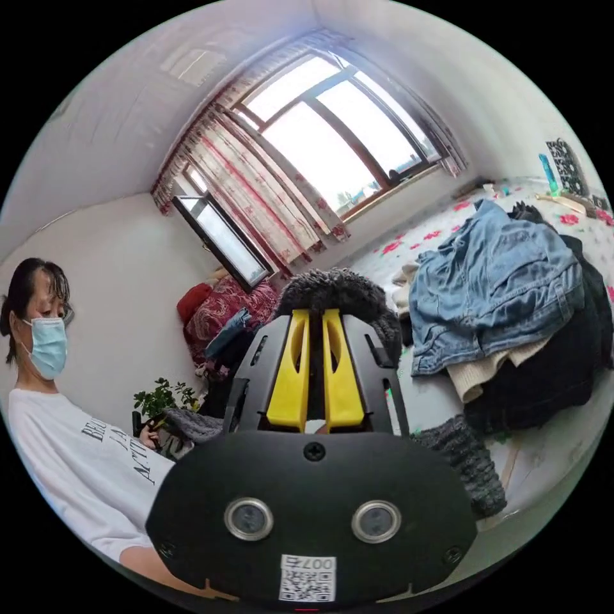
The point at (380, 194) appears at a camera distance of 5.1ft.
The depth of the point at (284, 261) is 6.4ft.
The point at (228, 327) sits 3.2ft from the camera.
